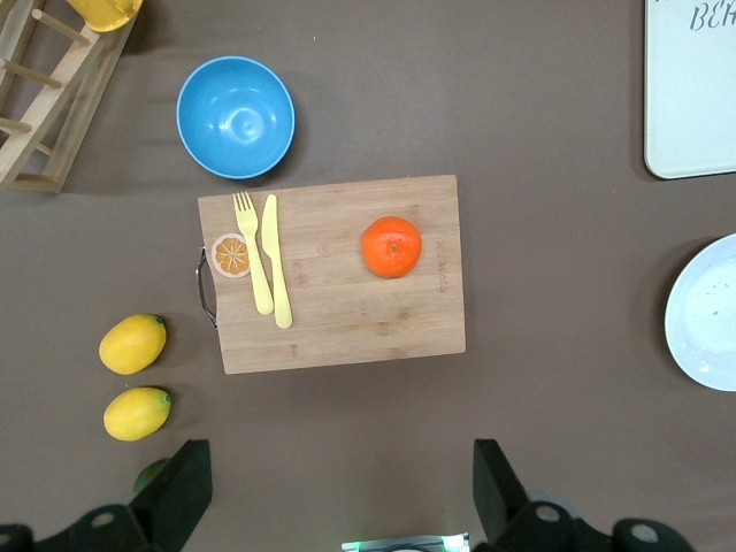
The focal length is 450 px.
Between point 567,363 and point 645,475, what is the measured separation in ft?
0.731

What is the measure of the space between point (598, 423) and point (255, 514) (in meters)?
0.521

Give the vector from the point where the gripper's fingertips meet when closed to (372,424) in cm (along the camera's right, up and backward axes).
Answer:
(1.1, -14.3, -47.0)

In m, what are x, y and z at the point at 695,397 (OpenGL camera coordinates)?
(0.472, -0.170, -0.644)

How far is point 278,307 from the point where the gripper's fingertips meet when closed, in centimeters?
43.4

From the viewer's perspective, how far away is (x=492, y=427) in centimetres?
64.1

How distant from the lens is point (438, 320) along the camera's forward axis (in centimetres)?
59.9

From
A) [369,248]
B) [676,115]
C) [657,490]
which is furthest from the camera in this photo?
[657,490]

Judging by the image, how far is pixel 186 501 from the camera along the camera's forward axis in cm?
13.0

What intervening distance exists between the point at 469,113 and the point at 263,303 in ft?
1.181

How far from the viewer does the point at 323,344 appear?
1.966 feet

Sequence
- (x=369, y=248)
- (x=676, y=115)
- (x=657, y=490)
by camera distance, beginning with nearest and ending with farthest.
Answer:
(x=369, y=248) → (x=676, y=115) → (x=657, y=490)

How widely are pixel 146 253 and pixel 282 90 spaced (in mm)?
276

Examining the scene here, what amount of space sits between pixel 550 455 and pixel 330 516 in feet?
1.105

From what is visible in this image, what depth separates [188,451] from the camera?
139 millimetres

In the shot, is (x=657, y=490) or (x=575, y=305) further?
(x=657, y=490)

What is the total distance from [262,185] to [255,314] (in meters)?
0.168

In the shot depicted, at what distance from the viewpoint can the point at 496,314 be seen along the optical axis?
61.3 cm

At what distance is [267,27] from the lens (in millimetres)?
541

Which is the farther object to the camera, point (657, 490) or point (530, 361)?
point (657, 490)

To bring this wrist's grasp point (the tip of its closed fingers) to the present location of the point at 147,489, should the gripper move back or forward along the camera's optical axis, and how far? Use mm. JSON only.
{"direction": "back", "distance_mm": 47}

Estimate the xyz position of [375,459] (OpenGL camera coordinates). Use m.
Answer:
(0.005, -0.258, -0.643)

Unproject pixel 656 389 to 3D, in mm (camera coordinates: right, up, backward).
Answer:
(412, -157, -640)

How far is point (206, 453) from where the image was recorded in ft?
0.482

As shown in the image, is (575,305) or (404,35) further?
(575,305)

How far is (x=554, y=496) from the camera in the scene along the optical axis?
2.153ft

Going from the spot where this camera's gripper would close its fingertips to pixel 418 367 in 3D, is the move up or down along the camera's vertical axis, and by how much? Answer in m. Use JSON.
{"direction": "down", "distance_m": 0.058}
